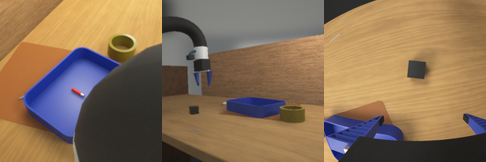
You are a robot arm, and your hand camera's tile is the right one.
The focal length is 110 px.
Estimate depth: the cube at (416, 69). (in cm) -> The camera is separated from the cube at (416, 69) by 22.6 centimeters.
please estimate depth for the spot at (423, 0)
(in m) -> Measured from the camera, the spot at (423, 0) is 0.236 meters away.
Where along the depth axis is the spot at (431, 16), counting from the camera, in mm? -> The camera is separated from the spot at (431, 16) by 240 millimeters.
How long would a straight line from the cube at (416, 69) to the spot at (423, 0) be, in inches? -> The spot at (423, 0) lies at a distance from the cube at (416, 69) of about 7.8 inches.
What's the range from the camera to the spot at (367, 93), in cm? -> The distance from the camera to the spot at (367, 93) is 28.7 centimeters.
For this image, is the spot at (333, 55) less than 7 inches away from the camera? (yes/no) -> no
